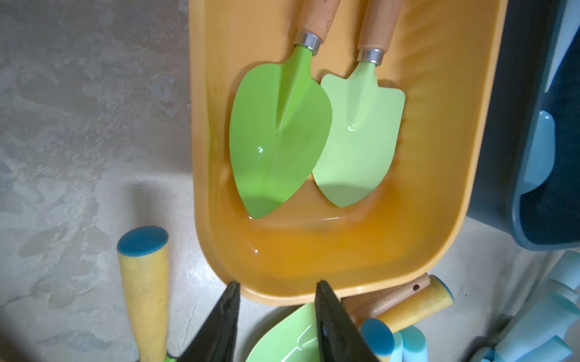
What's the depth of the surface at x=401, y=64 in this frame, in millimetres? 159 millimetres, roughly.
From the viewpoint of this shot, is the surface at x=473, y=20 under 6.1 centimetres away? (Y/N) N.
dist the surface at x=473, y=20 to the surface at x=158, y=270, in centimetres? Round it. About 23 centimetres apart.
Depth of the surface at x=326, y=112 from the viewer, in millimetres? The depth is 146 millimetres.
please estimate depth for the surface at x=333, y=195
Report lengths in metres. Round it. About 0.17 metres from the camera.
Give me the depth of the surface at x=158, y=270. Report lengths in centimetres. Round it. About 12 centimetres.
